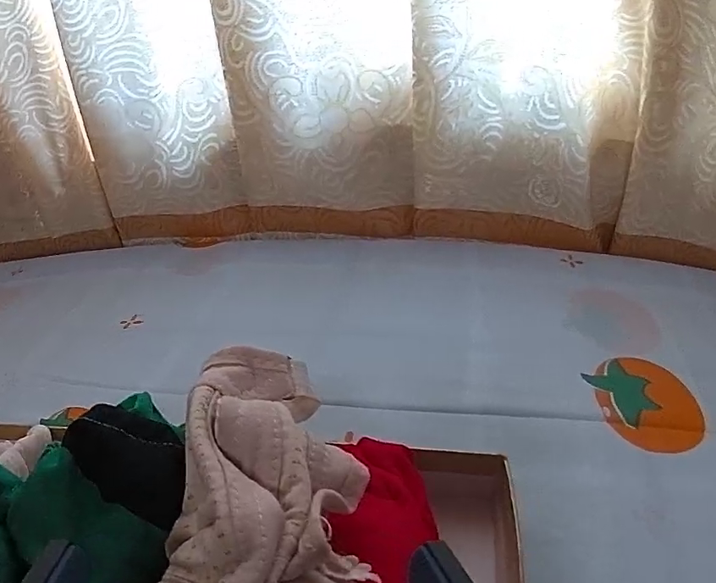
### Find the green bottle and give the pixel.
Not in frame.

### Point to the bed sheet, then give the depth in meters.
<409, 352>, 0.332 m

